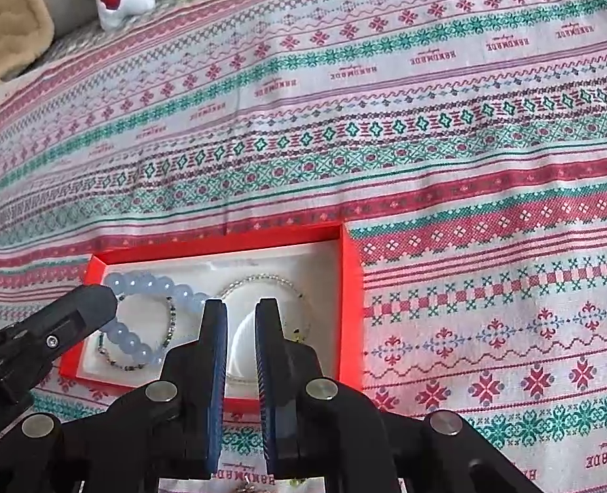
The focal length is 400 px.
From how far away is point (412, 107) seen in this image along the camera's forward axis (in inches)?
11.67

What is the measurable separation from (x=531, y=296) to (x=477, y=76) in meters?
0.187

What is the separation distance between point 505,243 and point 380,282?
82mm

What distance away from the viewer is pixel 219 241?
0.766 ft

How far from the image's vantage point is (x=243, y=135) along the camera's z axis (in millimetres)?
321

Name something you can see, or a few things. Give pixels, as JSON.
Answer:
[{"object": "pale blue bead bracelet", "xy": [150, 292]}, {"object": "pale pearl-like bracelet", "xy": [262, 289]}]

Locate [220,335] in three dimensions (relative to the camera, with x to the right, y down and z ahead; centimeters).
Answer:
(-2.1, 2.3, 10.1)

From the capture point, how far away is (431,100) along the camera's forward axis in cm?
29.4

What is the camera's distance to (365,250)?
0.846ft

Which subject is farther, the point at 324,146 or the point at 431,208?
the point at 324,146

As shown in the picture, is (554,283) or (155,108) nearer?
(554,283)

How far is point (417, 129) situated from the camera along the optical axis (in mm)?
285

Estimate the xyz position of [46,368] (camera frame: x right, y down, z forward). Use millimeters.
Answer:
(-91, 47, 121)

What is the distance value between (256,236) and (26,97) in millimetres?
510

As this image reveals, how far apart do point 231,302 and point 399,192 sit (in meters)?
0.129

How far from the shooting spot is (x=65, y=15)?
1.924 ft

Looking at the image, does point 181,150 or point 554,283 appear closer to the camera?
point 554,283

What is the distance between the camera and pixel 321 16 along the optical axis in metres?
0.345
